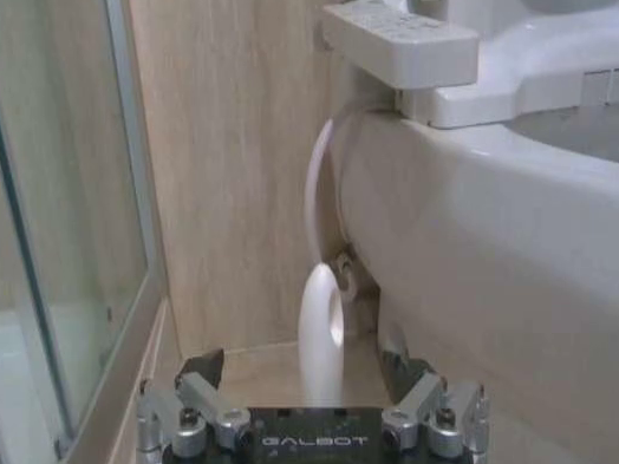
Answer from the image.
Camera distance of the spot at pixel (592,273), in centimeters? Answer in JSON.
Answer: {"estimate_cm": 27.2}
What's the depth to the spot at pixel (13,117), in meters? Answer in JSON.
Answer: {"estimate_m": 0.365}
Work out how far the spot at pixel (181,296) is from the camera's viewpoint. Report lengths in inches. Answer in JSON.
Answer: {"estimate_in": 31.0}
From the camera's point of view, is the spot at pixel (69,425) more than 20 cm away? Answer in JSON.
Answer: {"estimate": true}
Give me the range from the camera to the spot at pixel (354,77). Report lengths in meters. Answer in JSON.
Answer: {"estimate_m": 0.544}
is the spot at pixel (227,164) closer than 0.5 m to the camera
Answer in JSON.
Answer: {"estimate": false}
